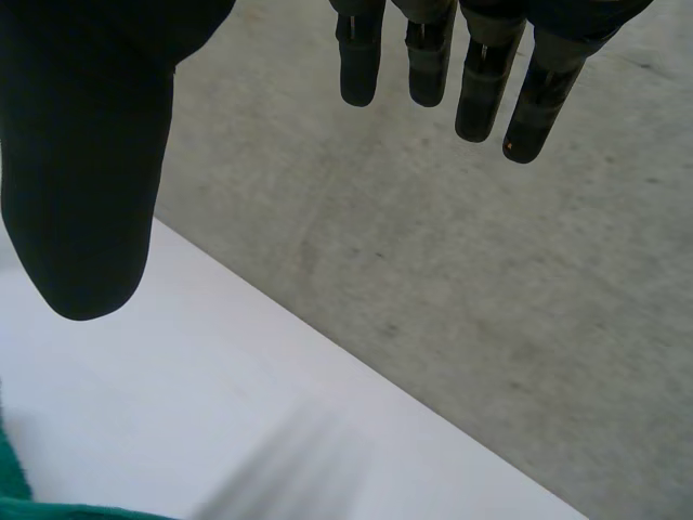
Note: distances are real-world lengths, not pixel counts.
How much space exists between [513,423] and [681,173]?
1.340 feet

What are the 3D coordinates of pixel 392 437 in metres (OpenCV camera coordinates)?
(0.064, 0.232, 0.545)

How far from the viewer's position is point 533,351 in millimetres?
619

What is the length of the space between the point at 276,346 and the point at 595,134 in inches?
20.51

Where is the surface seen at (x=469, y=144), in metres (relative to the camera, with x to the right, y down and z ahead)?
(0.184, -0.162, 0.618)

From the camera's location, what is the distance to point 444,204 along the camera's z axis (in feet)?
2.095

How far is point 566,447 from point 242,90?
76.3cm

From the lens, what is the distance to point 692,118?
0.529 meters

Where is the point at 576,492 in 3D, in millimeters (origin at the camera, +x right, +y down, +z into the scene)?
(343, 346, 619)

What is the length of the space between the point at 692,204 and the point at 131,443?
68.4cm

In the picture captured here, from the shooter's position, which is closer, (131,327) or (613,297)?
(131,327)

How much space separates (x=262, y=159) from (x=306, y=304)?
0.259m

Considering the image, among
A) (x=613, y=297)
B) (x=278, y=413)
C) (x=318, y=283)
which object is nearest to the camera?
(x=278, y=413)

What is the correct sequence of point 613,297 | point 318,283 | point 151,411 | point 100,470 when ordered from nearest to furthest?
point 100,470 → point 151,411 → point 613,297 → point 318,283

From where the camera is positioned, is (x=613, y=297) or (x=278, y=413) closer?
(x=278, y=413)

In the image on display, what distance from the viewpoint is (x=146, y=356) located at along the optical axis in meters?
0.448

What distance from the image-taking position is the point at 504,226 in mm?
614

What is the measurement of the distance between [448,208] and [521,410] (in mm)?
319

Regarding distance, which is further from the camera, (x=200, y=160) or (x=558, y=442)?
(x=200, y=160)

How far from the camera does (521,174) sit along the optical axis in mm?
600

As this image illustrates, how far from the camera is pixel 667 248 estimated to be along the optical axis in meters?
0.551

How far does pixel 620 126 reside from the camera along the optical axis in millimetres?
554

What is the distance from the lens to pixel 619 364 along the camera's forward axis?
584 mm
